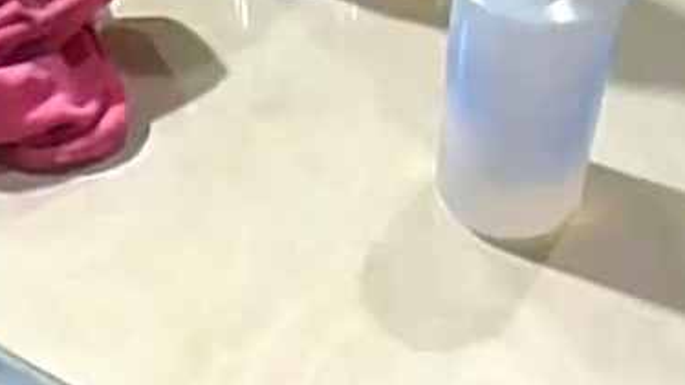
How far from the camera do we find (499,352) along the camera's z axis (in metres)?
0.468

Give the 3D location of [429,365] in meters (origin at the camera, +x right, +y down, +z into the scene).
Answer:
(0.037, 0.073, 0.466)

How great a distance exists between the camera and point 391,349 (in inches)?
18.63

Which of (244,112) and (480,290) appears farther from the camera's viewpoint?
(244,112)

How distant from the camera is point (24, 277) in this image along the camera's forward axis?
505mm

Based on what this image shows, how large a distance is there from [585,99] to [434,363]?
0.129 meters

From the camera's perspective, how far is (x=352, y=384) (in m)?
0.463

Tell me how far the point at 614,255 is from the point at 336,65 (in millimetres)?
177

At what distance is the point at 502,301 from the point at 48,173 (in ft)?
0.729

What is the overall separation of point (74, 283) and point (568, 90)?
0.232 meters

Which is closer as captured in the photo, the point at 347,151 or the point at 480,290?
the point at 480,290

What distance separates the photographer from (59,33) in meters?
0.557

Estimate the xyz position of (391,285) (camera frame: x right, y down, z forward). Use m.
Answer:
(0.022, 0.041, 0.494)

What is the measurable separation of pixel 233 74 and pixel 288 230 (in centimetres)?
10.5

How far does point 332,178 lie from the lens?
53.4cm

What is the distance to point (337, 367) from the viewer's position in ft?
1.539

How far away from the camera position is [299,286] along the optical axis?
19.55 inches

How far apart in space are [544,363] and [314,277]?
0.110 metres

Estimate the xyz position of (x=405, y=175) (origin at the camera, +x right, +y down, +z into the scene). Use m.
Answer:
(0.031, -0.008, 0.534)

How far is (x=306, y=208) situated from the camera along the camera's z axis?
523 mm

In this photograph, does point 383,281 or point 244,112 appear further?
point 244,112
